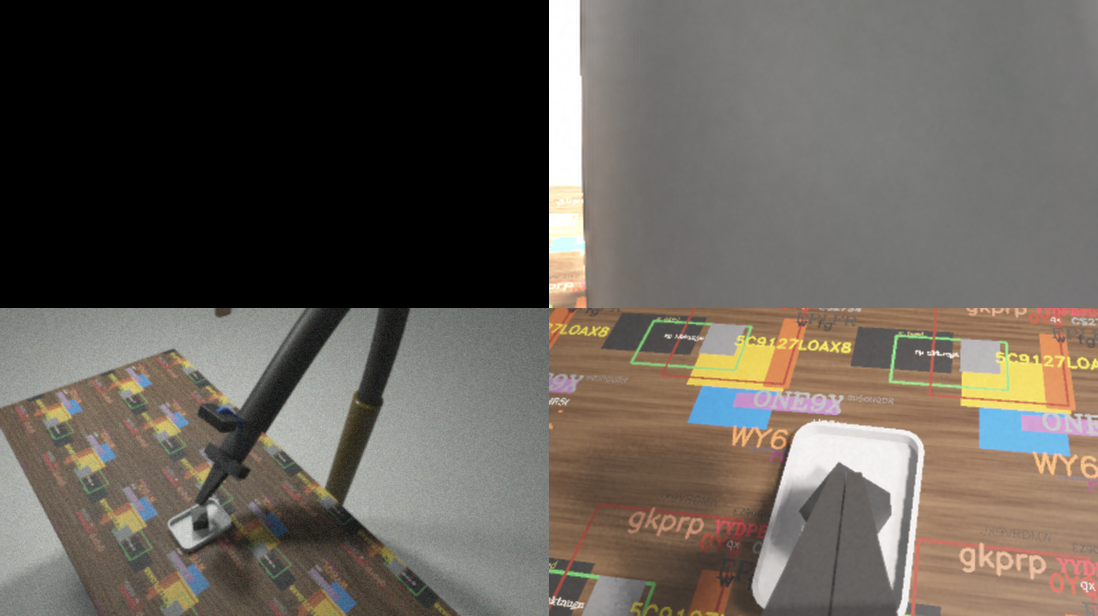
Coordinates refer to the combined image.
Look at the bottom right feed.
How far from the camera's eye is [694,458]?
10.89 inches

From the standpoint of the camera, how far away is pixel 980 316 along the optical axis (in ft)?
0.969

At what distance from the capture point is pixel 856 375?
0.288 m

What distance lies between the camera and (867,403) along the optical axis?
27.5 centimetres

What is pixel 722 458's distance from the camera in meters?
0.273

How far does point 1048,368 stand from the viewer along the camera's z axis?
0.264 metres

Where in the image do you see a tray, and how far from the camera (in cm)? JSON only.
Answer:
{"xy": [861, 453], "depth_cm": 25.4}

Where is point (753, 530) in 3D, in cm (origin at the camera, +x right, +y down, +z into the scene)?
(-4.0, 4.1, 24.6)

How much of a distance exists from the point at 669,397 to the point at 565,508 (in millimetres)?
96

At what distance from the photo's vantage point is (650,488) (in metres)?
0.271

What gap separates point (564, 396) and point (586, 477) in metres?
0.079

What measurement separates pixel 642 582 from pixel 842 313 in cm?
23.6

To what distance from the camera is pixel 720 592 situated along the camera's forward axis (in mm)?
232

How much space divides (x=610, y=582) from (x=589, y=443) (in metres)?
0.103

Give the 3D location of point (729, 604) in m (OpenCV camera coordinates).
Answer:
(-0.050, 0.078, 0.229)
